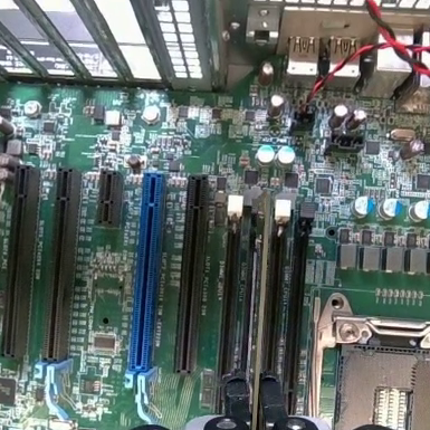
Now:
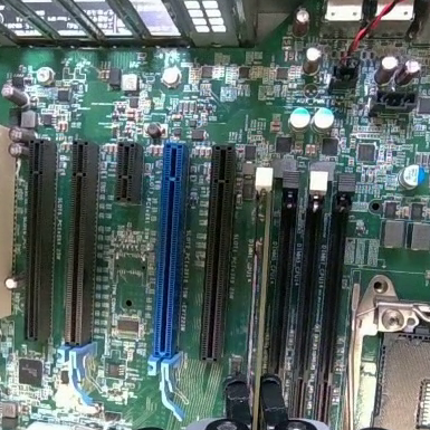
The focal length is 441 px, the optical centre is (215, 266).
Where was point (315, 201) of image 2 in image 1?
[280, 226]
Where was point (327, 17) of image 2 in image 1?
[289, 70]
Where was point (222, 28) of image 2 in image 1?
[199, 75]
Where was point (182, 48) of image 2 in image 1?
[161, 90]
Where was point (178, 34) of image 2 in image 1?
[159, 78]
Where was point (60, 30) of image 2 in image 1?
[49, 69]
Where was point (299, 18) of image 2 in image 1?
[265, 70]
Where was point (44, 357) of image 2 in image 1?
[18, 376]
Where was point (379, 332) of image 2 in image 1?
[337, 344]
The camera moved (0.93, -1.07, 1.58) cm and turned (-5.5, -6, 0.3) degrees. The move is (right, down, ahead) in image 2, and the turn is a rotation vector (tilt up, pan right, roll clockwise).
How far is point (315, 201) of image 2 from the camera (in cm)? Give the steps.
Match in image 1: (280, 226)
Lens distortion: small
Without the rotation = (280, 226) rotated by (5.5, 6, -0.3) degrees = (329, 181)
Shift in y = 181 - 201 = -20 px
Pixels from centre = 181 - 266 = -85 px
Depth = (focal length × move down - pixels from centre × move ahead) / shift = (441 × (-1.07) - (-85) × 1.58) / (-20) = (-471.87 - (-134.3)) / (-20) = -337.57 / (-20) = 16.9 cm
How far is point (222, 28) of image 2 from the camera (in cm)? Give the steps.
Match in image 1: (199, 75)
Lens distortion: small
Without the rotation = (199, 75) rotated by (5.5, 6, -0.3) degrees = (244, 22)
Shift in x = 244 - 222 = 22 px
Pixels from centre = 244 - 215 = 29 px
Depth = (focal length × move right - pixels from centre × move ahead) / shift = (441 × 0.93 - 29 × 1.58) / 22 = (410.13 - 45.82) / 22 = 364.31 / 22 = 16.6 cm
